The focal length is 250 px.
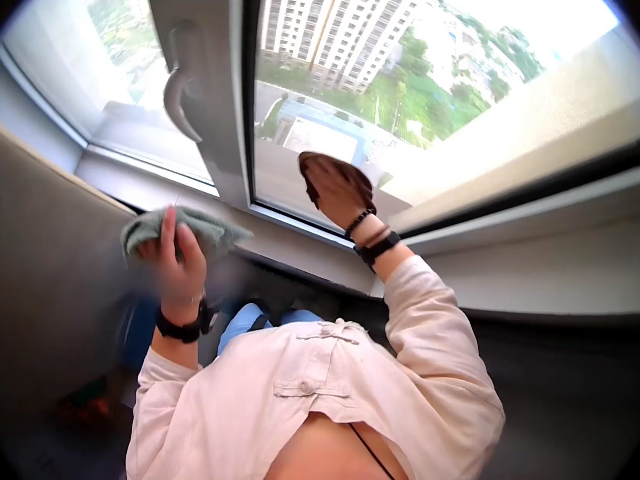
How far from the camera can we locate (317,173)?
15.61 inches

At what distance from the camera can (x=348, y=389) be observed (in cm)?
20.1

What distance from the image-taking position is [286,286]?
3.890 feet

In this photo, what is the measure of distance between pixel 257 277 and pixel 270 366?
3.229 ft

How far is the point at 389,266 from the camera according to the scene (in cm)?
38.6

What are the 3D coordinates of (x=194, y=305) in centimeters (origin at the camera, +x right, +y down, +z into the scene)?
(-16.3, 8.4, 28.1)

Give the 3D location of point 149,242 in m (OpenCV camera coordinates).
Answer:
(-0.180, 0.001, 0.215)

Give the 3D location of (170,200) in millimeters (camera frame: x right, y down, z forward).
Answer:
(-515, -142, 729)

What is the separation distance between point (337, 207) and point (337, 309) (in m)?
0.923

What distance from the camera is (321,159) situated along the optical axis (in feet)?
1.227

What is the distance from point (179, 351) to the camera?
10.83 inches

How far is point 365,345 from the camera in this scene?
0.264 m

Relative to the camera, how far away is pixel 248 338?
26.6 centimetres

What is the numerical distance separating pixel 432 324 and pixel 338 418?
175mm

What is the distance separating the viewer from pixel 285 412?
0.579ft
